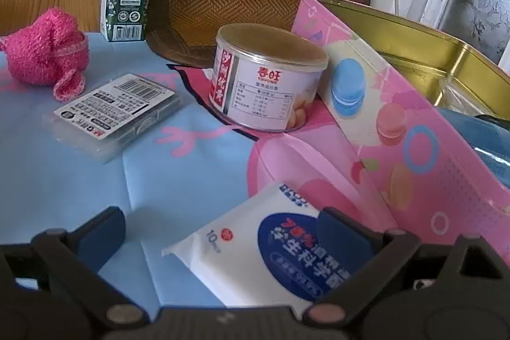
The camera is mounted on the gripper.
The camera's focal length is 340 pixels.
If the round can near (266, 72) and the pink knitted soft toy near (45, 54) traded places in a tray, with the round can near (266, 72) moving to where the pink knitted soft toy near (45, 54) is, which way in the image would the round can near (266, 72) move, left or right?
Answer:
left
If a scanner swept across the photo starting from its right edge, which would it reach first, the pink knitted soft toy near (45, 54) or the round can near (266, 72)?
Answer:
the round can
